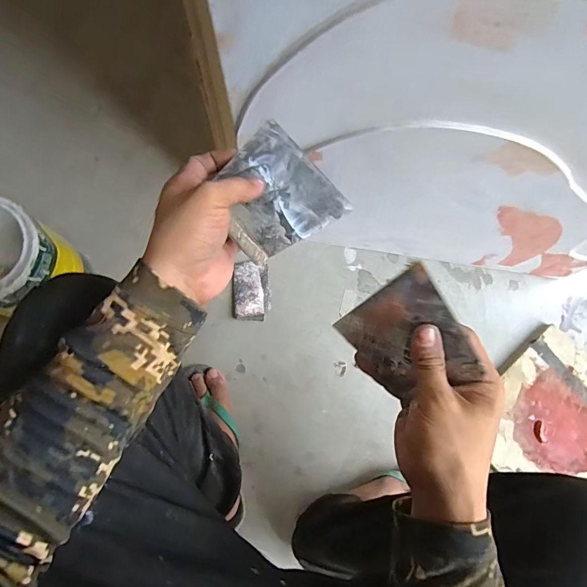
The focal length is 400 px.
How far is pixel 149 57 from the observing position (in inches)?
41.51

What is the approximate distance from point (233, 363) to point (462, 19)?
2.017ft

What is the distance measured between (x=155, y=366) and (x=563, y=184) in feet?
1.753

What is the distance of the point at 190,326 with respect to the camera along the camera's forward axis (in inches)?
12.77

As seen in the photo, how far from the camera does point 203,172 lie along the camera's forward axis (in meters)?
0.348

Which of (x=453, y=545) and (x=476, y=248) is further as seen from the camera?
(x=476, y=248)

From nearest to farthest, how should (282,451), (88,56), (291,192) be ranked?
(291,192) < (282,451) < (88,56)

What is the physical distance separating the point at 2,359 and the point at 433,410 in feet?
1.155

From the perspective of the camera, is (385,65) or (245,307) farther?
(245,307)

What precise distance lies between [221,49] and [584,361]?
794 mm

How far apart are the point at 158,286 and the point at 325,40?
0.280m

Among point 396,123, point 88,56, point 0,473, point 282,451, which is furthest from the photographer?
point 88,56

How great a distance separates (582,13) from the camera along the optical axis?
0.311 metres

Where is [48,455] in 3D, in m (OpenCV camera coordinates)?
(-0.163, 0.108, 0.263)

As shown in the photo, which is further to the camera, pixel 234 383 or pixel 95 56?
pixel 95 56

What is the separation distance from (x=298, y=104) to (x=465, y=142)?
0.200 metres

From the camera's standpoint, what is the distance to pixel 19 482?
256mm

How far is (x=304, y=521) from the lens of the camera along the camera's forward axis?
2.156 ft

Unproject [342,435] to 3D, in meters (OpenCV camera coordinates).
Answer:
(0.090, 0.257, 0.717)

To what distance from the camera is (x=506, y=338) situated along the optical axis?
0.774m

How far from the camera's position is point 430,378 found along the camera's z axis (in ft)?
0.949

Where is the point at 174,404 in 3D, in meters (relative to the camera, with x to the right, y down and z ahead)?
(-0.123, 0.115, 0.411)

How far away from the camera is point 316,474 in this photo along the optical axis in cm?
70.5
